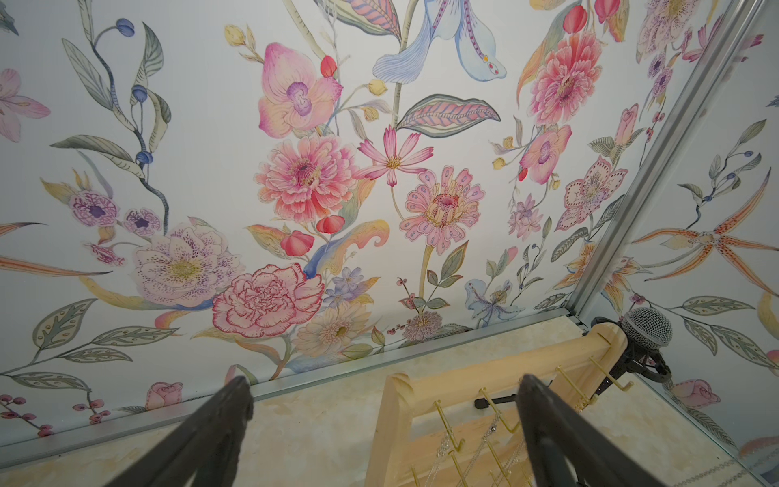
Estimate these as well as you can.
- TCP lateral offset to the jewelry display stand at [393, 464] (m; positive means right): +0.006
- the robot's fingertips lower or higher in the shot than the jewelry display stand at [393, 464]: higher
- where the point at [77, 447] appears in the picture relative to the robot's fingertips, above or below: below
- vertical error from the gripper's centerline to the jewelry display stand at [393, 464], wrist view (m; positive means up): -0.139
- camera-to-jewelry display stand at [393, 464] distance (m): 0.198
